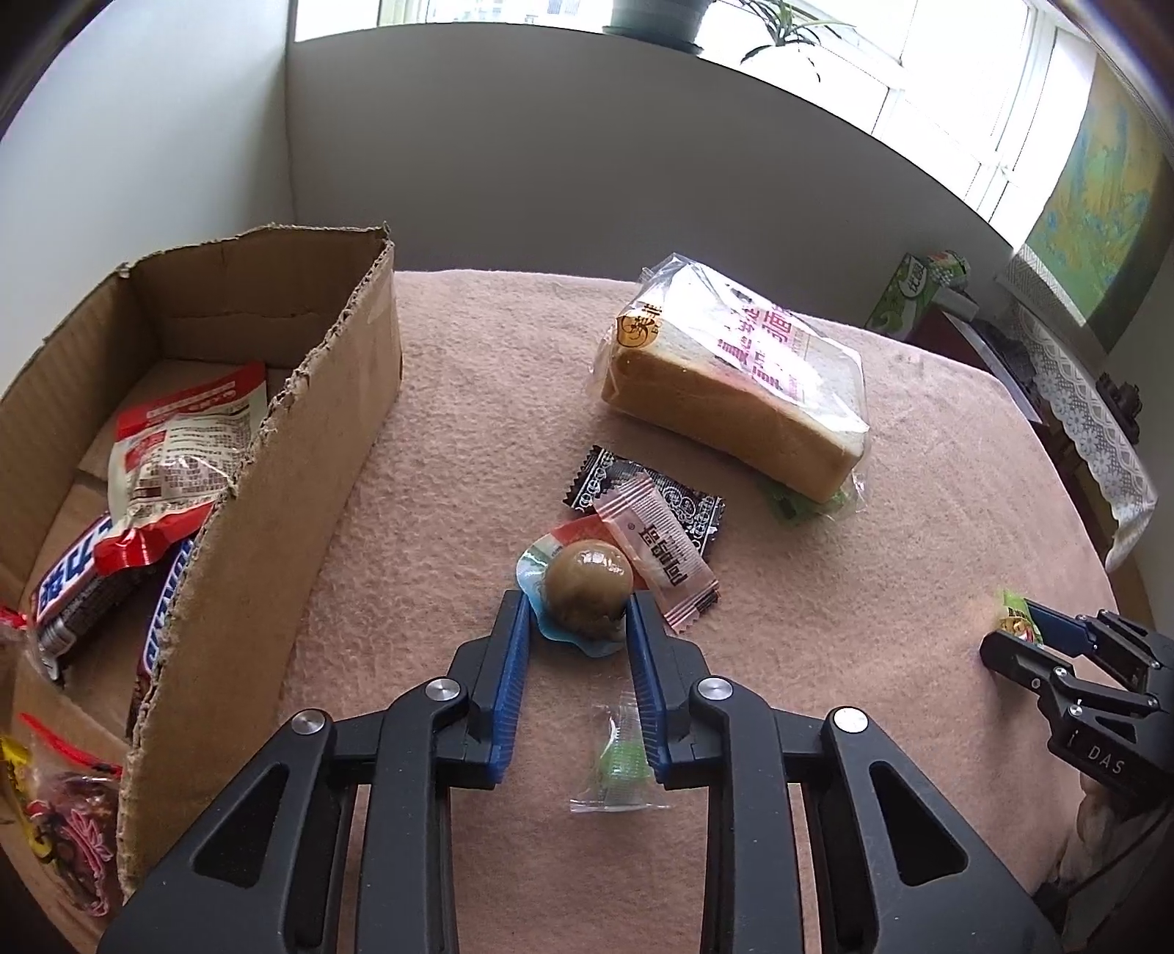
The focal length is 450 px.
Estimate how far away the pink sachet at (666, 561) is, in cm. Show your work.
True size ≈ 4.8 cm
Edge pixels: (618, 486), (699, 612)
Size in the image = sqrt((699 - 618)^2 + (612 - 486)^2) = 150 px
Distance from the camera = focal length * true size / size in the image = 450 * 4.8 / 150 = 14.4 cm
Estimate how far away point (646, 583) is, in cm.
13.4
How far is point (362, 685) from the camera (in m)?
0.103
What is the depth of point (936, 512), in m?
0.188
